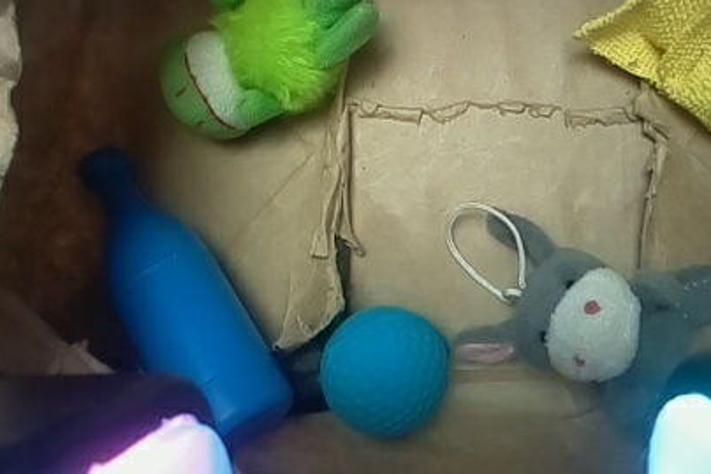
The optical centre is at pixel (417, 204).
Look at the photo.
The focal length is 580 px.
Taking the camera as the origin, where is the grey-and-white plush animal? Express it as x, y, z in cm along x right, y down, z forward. (4.6, 3.3, 15.9)
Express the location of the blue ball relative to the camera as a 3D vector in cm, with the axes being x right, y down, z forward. (-1.0, 4.7, 17.2)
